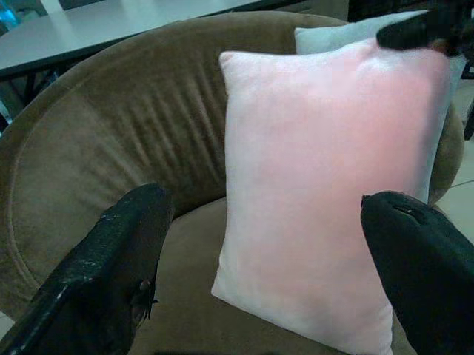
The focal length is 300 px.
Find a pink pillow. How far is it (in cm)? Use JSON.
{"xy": [326, 186], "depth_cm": 30.9}
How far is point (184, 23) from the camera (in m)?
0.665
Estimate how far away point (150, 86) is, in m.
0.629
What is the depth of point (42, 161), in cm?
52.7
